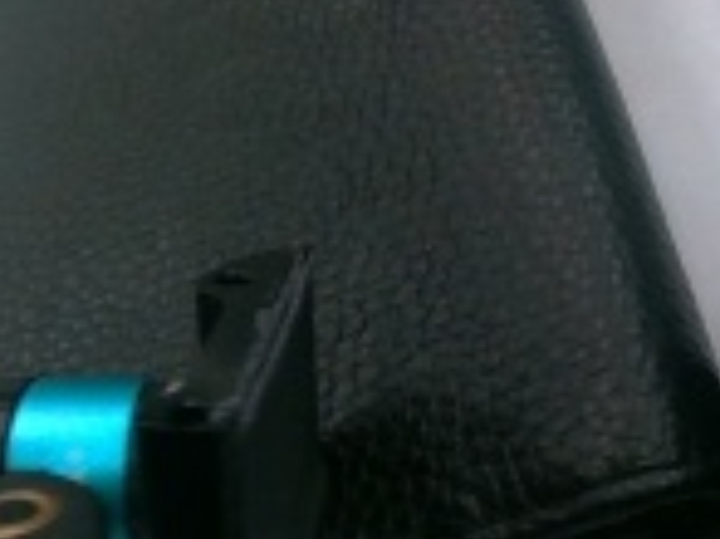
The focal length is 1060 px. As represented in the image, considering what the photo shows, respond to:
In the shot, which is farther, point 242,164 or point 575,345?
point 242,164

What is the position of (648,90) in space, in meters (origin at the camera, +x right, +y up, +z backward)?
(0.039, 0.024, -0.140)

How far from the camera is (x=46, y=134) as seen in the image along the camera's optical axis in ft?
0.497

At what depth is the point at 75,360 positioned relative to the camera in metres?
0.118

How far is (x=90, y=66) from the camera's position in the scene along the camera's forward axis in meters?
0.159

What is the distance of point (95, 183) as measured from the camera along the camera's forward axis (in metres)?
0.138

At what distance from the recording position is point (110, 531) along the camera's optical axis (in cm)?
6.8

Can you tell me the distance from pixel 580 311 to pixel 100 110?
0.247 feet

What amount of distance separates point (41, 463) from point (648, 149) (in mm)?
88

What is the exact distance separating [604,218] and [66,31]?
93 mm

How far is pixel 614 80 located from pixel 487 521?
63 mm

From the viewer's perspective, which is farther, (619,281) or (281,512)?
(619,281)

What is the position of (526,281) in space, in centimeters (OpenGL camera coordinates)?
(1.8, -0.1, -11.5)

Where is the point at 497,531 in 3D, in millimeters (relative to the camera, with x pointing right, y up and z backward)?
(14, -26, -102)

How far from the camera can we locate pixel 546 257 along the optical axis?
116mm

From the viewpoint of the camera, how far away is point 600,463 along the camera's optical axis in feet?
0.333

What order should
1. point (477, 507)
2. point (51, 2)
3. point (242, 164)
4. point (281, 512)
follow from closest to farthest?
point (281, 512)
point (477, 507)
point (242, 164)
point (51, 2)

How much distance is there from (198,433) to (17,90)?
106mm

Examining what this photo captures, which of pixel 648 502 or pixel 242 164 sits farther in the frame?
pixel 242 164

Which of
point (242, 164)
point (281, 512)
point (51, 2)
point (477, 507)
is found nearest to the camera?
point (281, 512)

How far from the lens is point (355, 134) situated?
12.6cm

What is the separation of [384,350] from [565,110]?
0.040 m

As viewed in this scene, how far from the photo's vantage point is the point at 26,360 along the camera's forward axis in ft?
0.398
